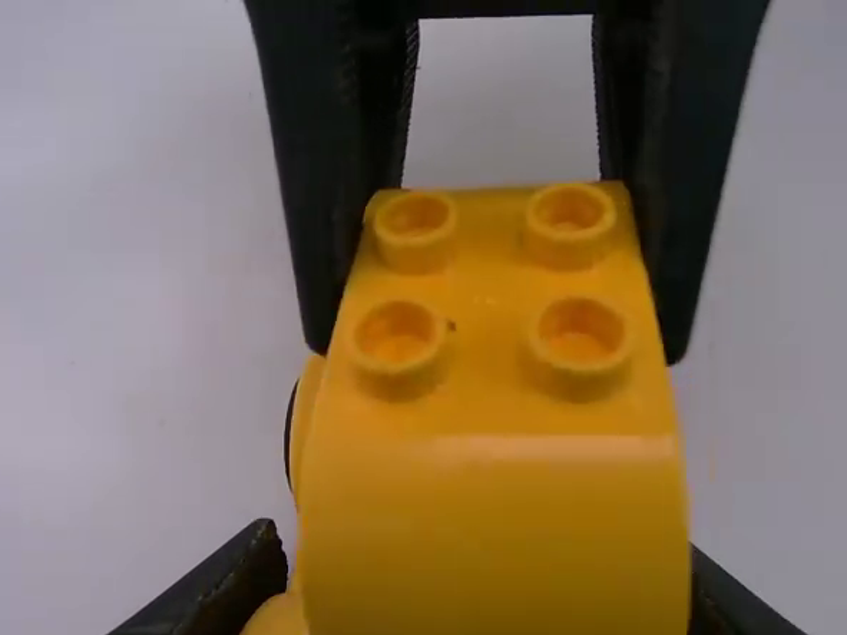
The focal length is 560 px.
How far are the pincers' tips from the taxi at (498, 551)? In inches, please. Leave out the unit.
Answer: 2.0
